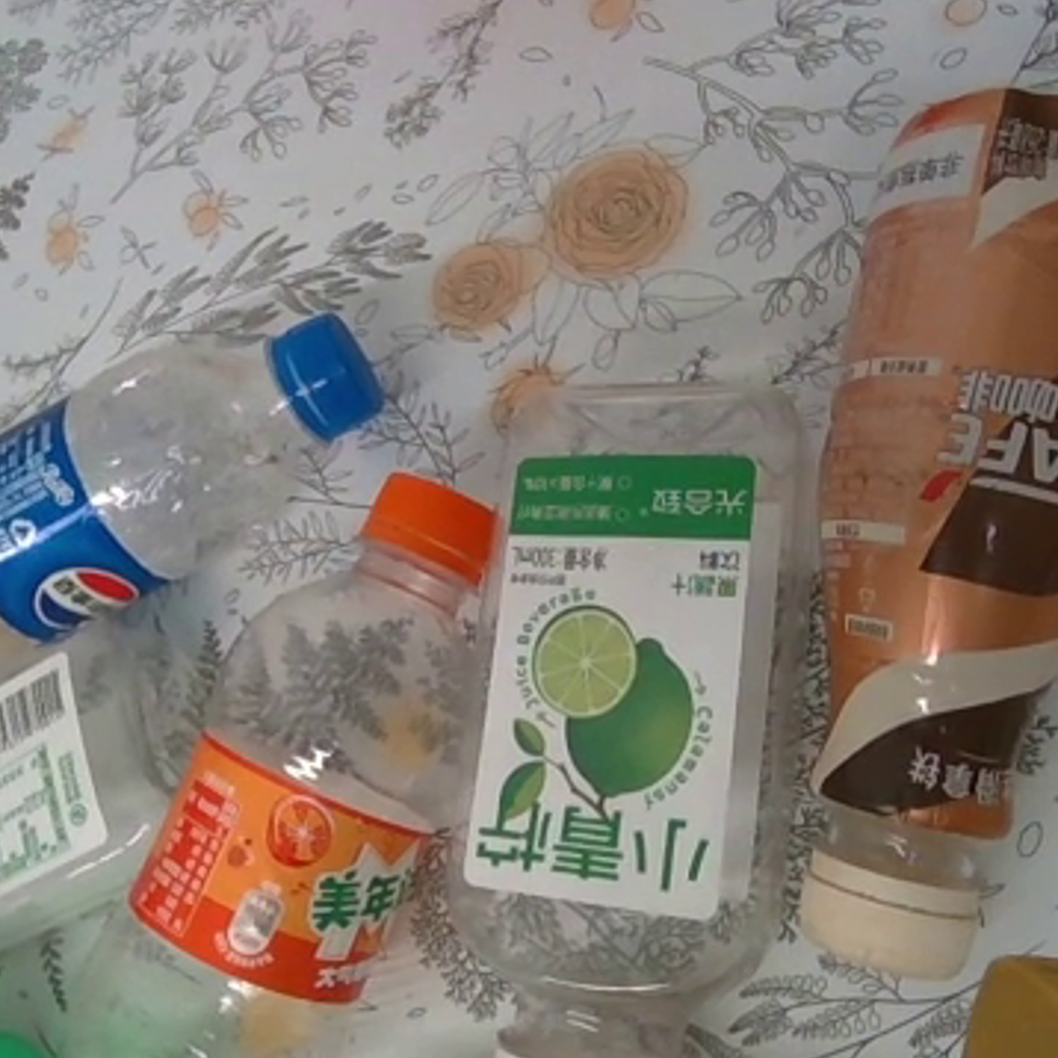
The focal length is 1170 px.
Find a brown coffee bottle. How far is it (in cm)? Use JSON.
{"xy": [985, 480], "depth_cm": 20.4}
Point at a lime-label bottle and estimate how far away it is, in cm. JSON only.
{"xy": [630, 746], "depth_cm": 23.2}
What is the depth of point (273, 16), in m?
0.379
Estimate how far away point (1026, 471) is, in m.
0.202
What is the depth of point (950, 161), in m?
0.213
